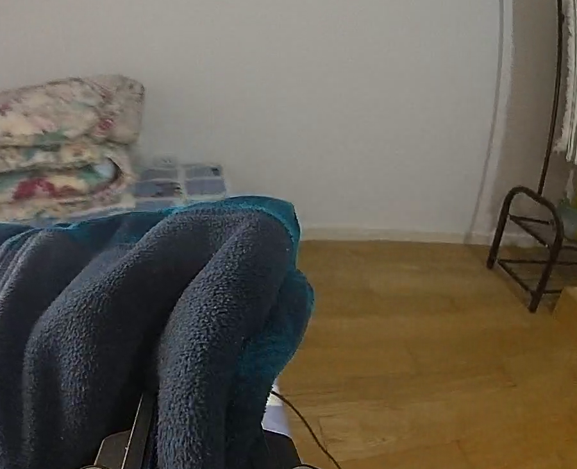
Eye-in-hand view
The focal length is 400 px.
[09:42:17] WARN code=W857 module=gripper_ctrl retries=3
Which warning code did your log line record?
Code W857
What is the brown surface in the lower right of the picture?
It is a wooden floor.
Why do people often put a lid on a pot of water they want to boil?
The lid keeps heat in, so the water boils sooner.
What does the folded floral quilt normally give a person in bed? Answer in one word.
Warmth
The point at 276,0 or the point at 339,202: which one is nearer the camera?
point at 276,0
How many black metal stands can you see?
Just one.
